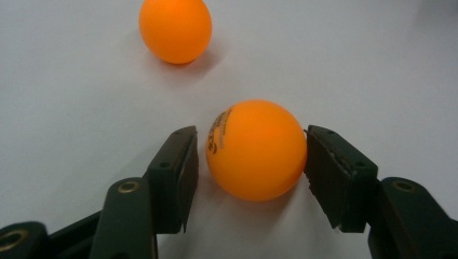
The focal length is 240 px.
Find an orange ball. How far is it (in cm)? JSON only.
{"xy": [256, 141], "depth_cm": 6.8}
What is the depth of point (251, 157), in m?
0.068
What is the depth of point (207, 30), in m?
0.127
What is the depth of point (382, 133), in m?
0.134
